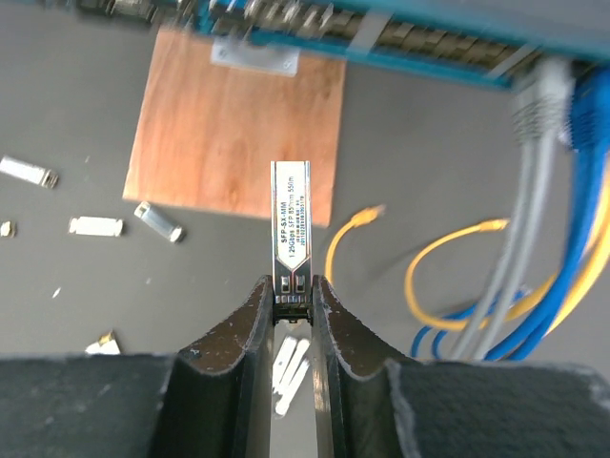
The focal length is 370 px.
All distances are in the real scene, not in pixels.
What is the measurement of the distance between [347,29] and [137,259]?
1.072ft

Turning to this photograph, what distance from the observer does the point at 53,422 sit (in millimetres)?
31

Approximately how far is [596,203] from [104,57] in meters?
0.478

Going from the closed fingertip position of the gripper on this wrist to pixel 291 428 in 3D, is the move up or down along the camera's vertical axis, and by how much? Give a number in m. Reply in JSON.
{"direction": "down", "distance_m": 0.183}

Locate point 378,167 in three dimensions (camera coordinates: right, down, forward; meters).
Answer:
(0.088, -0.077, 0.444)

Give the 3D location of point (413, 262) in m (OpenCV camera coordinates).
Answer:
(0.124, 0.035, 0.427)

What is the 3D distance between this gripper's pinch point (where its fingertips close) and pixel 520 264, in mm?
104

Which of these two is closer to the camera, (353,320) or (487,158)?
(353,320)

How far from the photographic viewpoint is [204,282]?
395 millimetres

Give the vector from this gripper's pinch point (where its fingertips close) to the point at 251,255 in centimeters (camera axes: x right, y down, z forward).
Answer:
(-5.5, 0.5, 25.8)

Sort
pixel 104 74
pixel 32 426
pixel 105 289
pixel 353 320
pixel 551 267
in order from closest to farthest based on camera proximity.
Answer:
pixel 32 426 → pixel 353 320 → pixel 105 289 → pixel 104 74 → pixel 551 267

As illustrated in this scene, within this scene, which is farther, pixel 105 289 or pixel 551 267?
pixel 551 267

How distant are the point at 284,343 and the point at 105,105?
1.076 feet

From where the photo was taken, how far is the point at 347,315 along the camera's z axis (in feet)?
0.334

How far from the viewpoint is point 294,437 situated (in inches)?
15.05

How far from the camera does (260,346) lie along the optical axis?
82mm

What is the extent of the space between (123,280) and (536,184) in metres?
0.372

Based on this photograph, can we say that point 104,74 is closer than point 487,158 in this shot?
Yes

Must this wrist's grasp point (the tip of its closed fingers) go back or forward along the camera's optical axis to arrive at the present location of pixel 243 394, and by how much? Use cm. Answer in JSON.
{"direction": "back", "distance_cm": 9.6}

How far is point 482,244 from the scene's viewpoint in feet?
1.462

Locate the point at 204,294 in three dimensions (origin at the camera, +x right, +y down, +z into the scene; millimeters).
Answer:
(-106, 66, 394)

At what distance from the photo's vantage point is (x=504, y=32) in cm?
14.2

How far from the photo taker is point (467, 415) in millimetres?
32

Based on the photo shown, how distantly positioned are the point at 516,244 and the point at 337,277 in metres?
0.258

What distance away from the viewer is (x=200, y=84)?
420 mm

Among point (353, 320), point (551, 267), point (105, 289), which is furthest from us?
point (551, 267)

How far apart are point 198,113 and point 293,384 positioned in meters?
0.309
